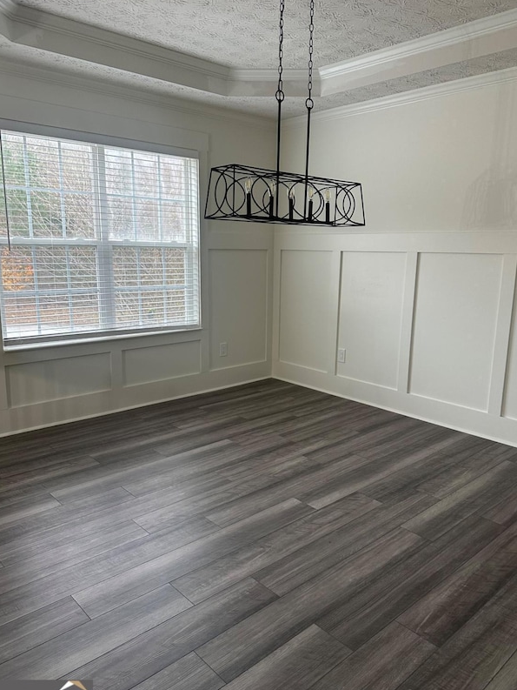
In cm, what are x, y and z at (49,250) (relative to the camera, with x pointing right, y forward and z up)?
(-148, 353, 67)

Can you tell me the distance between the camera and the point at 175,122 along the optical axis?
402 centimetres

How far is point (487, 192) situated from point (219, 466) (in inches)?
102

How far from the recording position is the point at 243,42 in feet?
10.7

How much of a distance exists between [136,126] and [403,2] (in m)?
2.07

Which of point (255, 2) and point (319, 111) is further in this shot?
point (319, 111)

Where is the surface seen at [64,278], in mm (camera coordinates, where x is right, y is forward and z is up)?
(-1406, 3622, 485)

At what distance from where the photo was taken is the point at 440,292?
3.72m

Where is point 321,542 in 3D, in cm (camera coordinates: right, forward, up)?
(29, 229, -91)

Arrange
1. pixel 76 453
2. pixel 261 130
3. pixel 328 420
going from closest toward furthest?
pixel 76 453, pixel 328 420, pixel 261 130

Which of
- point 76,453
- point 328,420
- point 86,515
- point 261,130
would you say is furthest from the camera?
point 261,130

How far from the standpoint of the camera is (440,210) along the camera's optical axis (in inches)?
145

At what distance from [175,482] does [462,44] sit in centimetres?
313

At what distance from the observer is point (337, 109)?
13.7 ft

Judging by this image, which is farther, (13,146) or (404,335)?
(404,335)

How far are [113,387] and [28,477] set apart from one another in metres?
1.20

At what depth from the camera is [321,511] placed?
2.56m

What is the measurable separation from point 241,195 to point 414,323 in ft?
6.38

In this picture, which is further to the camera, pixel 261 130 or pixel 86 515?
pixel 261 130

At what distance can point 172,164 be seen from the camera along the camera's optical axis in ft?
13.5

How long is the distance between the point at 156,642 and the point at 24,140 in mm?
3120

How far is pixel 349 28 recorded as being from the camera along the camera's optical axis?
2994mm

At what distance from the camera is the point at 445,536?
2.36 metres
